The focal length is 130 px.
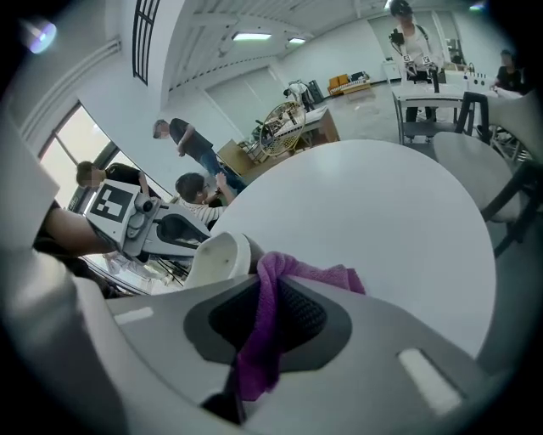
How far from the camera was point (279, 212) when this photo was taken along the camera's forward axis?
0.240 m

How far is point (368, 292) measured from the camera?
3.46 inches

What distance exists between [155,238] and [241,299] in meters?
0.179

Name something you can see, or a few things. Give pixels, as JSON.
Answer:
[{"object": "purple cloth", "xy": [260, 340]}, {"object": "mug", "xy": [215, 260]}]

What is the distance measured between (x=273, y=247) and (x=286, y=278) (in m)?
0.102

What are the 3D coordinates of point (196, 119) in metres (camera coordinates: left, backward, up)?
(1.910, -2.565, 2.416)

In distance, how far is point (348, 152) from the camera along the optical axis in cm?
21.1

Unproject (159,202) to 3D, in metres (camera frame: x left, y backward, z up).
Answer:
(0.191, -0.180, 0.020)

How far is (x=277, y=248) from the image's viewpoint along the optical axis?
19.2 centimetres

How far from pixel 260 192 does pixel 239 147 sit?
345.9 centimetres

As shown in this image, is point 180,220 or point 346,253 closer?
point 346,253

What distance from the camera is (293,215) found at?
21.2 centimetres

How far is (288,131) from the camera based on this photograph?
1293 mm

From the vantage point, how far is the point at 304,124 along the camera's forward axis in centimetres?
113.6

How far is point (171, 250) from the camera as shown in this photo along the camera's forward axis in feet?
0.532

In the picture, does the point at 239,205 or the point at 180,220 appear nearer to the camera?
the point at 180,220

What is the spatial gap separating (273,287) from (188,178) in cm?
104.1

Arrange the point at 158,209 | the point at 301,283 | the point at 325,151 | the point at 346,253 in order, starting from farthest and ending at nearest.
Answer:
the point at 325,151 → the point at 158,209 → the point at 346,253 → the point at 301,283
